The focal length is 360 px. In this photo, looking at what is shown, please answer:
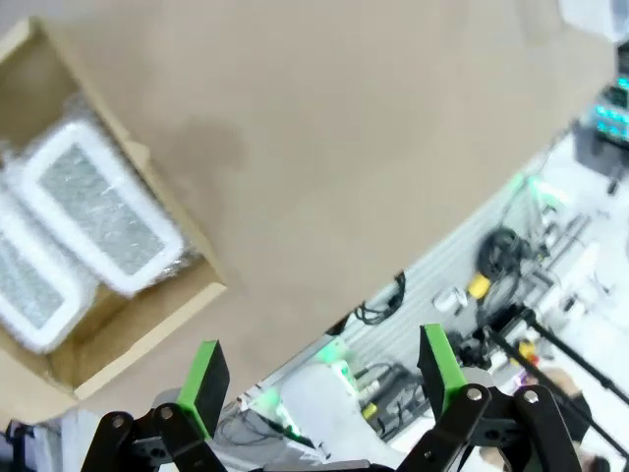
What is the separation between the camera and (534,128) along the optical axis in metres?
0.491

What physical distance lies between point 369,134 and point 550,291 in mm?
971

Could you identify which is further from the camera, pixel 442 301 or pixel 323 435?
pixel 442 301

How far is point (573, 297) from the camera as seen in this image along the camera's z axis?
1.099 m

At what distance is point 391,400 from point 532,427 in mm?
860

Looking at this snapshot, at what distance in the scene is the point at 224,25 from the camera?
250 mm

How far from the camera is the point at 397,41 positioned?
0.324 meters

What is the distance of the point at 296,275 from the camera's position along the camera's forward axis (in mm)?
407

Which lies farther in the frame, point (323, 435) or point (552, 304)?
point (552, 304)

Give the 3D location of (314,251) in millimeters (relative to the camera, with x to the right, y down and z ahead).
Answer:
(-4, 11, 403)

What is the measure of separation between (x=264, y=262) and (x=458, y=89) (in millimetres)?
309

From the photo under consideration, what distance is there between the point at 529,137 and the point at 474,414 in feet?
1.807

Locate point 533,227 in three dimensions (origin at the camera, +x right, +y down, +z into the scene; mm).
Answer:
(603, -40, 877)

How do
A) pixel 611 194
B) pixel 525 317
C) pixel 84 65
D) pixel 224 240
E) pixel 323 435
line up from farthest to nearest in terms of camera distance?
1. pixel 525 317
2. pixel 611 194
3. pixel 323 435
4. pixel 224 240
5. pixel 84 65

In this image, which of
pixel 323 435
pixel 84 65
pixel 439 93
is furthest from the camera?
pixel 323 435

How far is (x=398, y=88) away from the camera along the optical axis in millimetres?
351

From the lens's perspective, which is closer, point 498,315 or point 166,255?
point 166,255

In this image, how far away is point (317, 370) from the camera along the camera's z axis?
675mm

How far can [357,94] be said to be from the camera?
1.099ft

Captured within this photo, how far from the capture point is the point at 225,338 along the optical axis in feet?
1.320

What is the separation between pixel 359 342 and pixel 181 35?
0.665m

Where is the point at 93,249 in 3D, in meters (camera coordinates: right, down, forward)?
(-0.167, 0.006, 0.230)

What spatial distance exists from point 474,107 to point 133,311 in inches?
18.03
